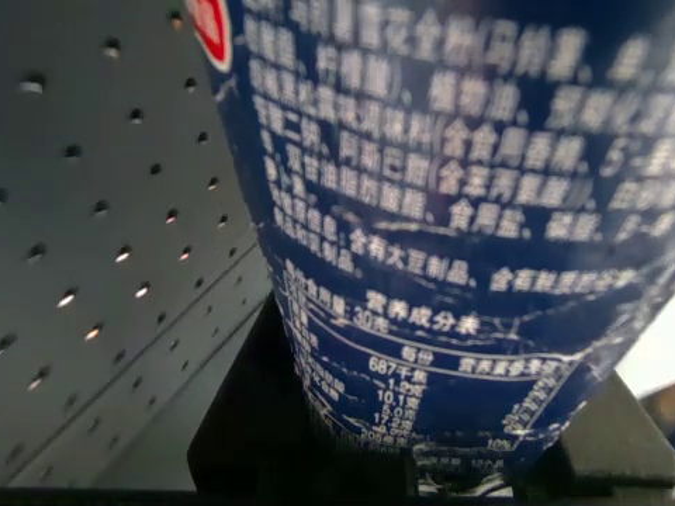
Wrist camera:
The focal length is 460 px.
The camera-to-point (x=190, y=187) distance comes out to 201 mm.
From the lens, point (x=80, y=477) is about 227 mm away.
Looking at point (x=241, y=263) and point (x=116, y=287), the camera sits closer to point (x=116, y=287).
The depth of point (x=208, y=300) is 254 mm.
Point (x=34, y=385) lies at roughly 179 mm from the camera.
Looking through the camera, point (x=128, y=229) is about 183 mm away.
